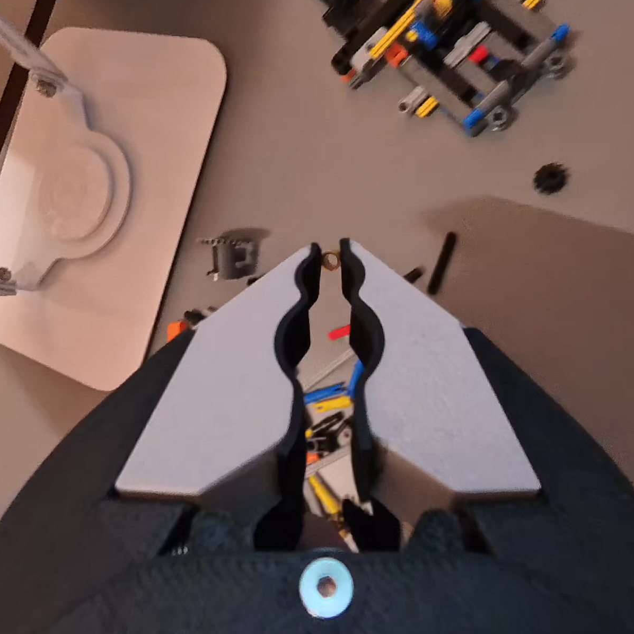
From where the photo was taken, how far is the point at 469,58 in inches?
7.73

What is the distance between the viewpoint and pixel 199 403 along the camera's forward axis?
0.259 ft

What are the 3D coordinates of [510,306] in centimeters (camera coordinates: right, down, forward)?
(9.1, -0.6, 19.7)

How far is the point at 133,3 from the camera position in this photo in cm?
28.3

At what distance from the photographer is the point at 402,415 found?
76 mm

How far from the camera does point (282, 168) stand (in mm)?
240

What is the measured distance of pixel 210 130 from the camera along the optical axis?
25.4 cm

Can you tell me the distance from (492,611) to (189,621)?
33 mm

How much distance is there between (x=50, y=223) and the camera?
0.931ft

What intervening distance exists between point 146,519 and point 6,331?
1.015 feet

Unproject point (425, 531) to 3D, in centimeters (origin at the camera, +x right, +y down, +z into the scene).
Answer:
(1.5, 2.9, 5.9)

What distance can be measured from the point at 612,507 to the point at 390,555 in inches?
1.35

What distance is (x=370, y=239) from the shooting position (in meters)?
0.221

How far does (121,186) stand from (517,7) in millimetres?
240

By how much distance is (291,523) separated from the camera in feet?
0.739

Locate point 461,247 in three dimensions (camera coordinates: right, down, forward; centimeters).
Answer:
(7.1, -3.5, 20.5)
